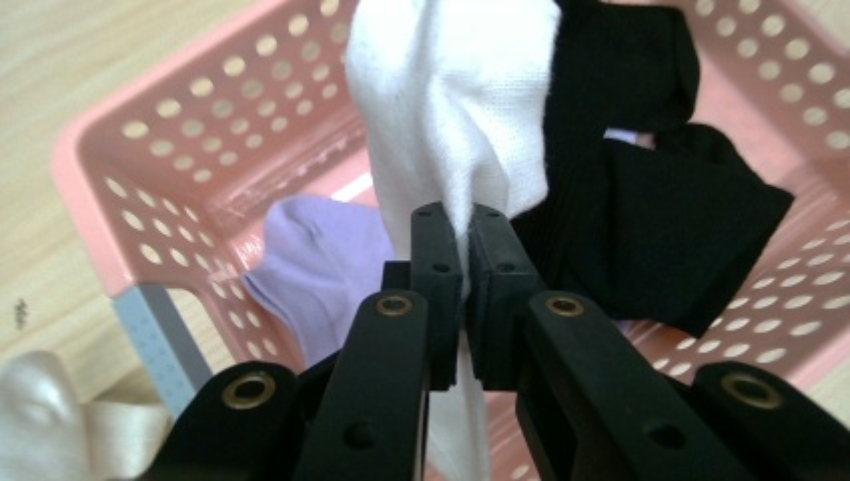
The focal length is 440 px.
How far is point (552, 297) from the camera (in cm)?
7.9
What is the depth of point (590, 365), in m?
0.061
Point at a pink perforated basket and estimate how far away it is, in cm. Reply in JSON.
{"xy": [161, 171], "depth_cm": 19.1}
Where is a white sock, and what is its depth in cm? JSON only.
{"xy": [458, 111], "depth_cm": 11.6}
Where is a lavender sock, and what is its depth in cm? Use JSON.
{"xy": [321, 275], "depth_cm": 21.5}
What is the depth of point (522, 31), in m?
0.121
